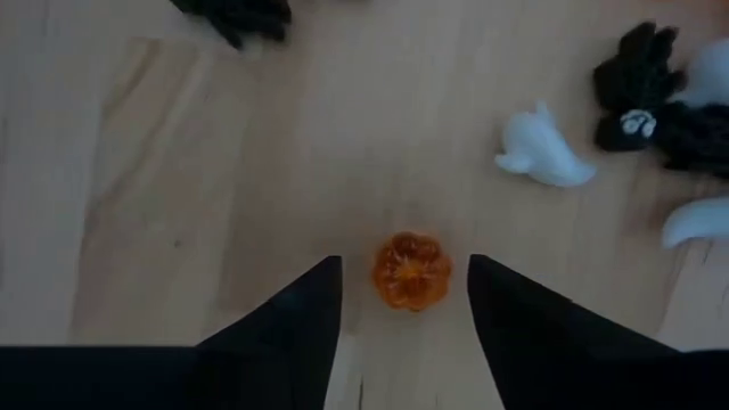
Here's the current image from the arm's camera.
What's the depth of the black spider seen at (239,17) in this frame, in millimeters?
103 mm
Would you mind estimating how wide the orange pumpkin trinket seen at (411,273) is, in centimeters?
2.2 cm
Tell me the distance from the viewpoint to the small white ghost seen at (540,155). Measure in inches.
4.1 in
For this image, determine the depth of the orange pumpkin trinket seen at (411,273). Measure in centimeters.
10.8 cm
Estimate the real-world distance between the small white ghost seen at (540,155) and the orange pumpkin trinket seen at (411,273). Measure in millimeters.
50 mm
